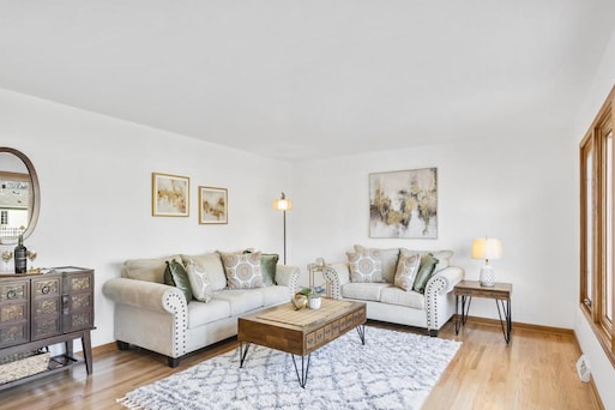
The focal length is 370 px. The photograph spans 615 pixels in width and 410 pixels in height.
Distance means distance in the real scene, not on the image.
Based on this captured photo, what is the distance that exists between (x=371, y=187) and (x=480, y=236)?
5.56 feet

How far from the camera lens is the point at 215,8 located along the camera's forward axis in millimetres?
1983

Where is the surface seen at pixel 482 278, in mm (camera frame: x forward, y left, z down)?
(4458, -2070, 882)

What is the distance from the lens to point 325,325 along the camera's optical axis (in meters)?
3.04

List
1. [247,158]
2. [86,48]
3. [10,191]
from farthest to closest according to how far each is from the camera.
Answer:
[247,158]
[10,191]
[86,48]

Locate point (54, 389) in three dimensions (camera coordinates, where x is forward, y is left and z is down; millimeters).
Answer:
(2812, 2015, 1465)

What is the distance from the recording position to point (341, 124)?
13.8 feet

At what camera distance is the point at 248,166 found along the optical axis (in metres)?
5.71

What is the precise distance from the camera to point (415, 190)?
5.42 metres

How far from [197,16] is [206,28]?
13 cm

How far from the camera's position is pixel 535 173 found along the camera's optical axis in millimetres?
4663

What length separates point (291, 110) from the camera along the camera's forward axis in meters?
3.71

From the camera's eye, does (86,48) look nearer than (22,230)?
Yes

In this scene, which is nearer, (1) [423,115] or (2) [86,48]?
(2) [86,48]

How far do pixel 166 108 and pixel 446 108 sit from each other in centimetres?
271

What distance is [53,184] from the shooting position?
3.37 metres

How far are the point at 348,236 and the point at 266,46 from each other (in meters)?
4.04

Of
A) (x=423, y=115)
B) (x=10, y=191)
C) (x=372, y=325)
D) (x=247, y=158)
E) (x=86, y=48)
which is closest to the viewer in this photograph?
(x=86, y=48)

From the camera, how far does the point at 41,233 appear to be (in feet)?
10.6

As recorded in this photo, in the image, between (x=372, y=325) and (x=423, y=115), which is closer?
(x=423, y=115)

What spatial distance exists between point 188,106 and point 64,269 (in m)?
1.87

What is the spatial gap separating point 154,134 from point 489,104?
3.56m

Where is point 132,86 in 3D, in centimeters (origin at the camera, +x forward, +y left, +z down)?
(304, 144, -96)
